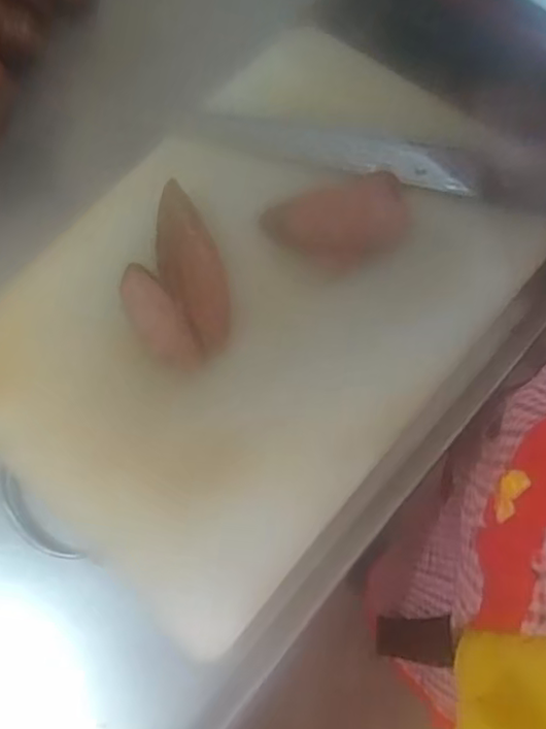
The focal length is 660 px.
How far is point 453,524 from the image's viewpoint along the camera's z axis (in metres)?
0.49

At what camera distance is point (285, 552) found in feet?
1.41

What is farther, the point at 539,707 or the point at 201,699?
the point at 201,699

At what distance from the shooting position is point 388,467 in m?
0.44

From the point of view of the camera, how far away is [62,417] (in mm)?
455

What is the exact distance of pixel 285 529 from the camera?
0.43m

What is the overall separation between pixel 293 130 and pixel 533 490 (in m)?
0.37

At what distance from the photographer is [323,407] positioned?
448 millimetres

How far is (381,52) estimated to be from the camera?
0.55 m

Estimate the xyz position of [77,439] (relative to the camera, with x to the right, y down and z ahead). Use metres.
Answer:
(-0.134, 0.051, 0.451)

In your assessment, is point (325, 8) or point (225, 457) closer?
point (225, 457)

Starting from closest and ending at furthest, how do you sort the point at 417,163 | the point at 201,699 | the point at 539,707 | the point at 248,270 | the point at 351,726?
1. the point at 539,707
2. the point at 201,699
3. the point at 248,270
4. the point at 417,163
5. the point at 351,726

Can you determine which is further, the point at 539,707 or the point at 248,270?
the point at 248,270

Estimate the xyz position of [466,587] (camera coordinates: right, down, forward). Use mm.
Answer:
(101, 116, 360)

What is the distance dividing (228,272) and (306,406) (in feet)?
0.36

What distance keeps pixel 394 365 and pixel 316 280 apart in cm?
8.0

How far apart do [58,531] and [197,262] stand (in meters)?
0.21

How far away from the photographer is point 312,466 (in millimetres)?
436

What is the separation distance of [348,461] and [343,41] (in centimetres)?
36.5

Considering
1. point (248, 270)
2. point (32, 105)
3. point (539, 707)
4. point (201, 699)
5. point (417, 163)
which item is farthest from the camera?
point (32, 105)

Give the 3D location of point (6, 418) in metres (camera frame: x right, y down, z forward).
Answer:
(-0.187, 0.037, 0.460)

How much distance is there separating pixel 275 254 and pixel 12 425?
22.0 centimetres

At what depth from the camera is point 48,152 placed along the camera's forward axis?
63.1 centimetres
